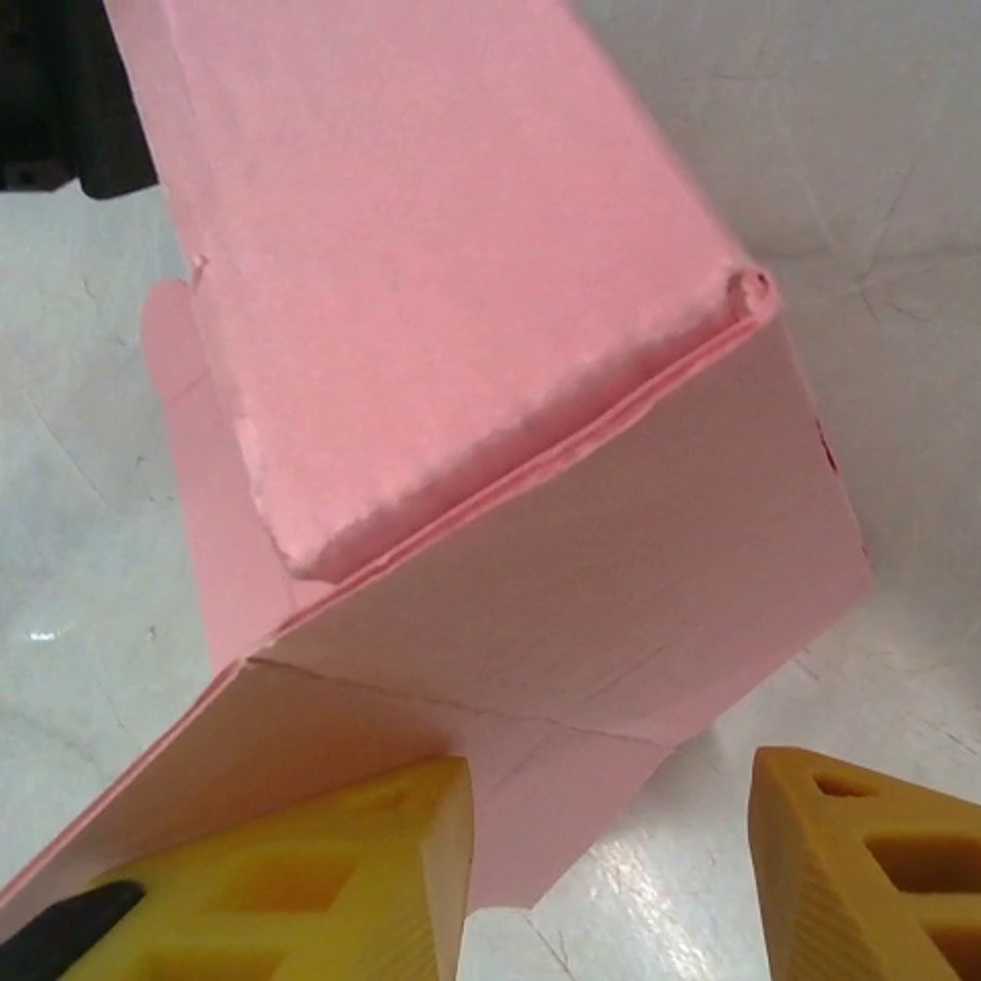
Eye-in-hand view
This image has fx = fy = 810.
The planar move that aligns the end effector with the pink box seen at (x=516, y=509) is one centimetre left and four centimetres up.
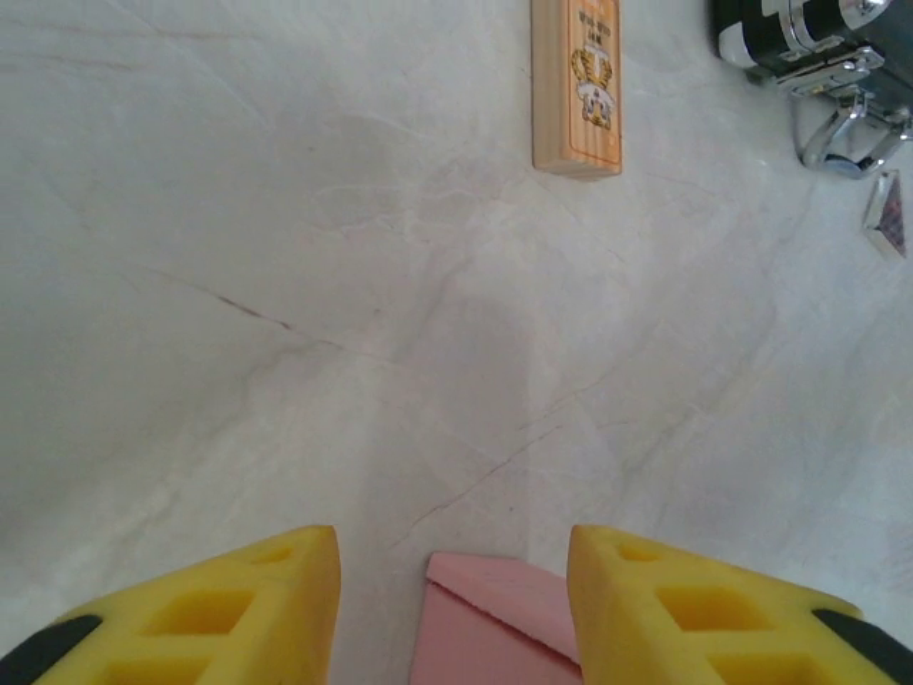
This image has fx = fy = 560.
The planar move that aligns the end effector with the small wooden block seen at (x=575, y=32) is four centimetres right and eight centimetres up.
